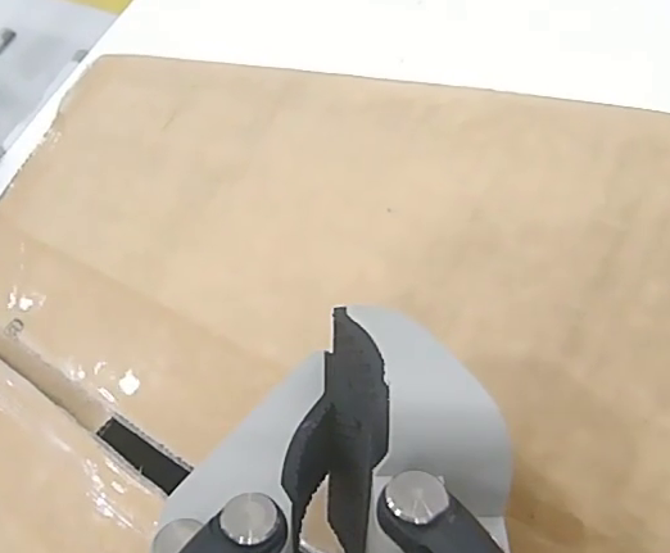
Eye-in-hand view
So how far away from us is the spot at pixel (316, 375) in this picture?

about 11.4 centimetres

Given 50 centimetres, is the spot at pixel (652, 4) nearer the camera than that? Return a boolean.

true

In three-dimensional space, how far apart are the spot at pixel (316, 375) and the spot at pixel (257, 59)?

about 44.7 centimetres

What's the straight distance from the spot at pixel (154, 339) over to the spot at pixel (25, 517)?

about 5.9 centimetres

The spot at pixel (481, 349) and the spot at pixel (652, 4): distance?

about 31.2 centimetres

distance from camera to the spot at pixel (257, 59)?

about 51.2 centimetres

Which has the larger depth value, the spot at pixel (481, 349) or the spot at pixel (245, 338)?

the spot at pixel (245, 338)

